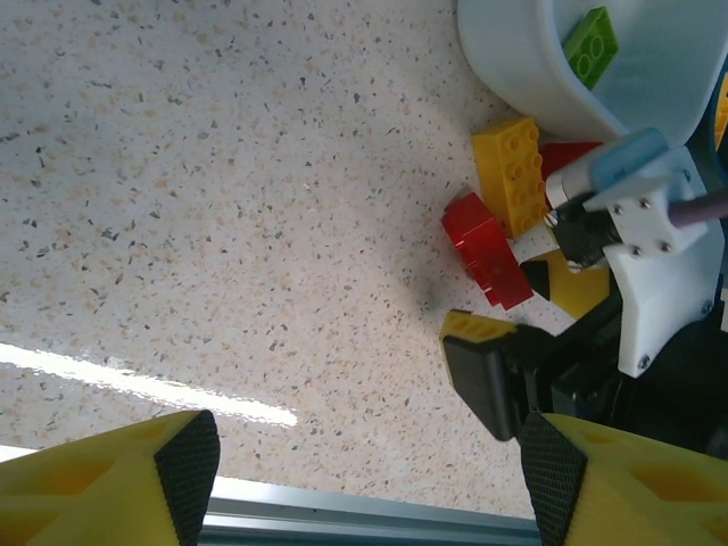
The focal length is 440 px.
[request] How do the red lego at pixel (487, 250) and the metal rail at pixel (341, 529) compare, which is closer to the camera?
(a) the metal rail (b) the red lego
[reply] (b) the red lego
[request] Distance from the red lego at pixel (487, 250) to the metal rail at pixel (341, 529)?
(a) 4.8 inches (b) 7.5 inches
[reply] (b) 7.5 inches
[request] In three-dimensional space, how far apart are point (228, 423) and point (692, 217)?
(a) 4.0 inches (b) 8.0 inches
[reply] (b) 8.0 inches
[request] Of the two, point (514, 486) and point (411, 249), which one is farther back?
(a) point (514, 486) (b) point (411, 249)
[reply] (a) point (514, 486)
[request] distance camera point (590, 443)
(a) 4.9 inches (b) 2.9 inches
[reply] (b) 2.9 inches
